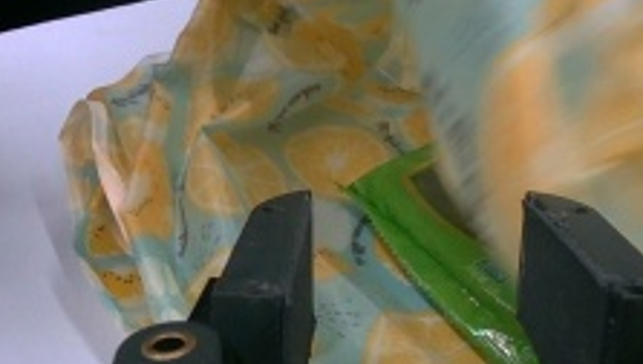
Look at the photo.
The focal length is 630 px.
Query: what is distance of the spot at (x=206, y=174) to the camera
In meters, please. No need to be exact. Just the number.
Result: 0.24
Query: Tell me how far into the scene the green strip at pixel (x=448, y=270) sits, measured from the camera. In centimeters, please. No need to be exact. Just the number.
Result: 22
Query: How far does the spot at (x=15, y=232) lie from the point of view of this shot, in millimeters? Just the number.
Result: 266
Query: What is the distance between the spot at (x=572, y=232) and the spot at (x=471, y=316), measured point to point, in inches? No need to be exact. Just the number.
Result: 5
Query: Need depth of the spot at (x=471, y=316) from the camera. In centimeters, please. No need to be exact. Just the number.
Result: 21
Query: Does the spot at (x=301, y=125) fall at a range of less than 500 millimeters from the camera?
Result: Yes.
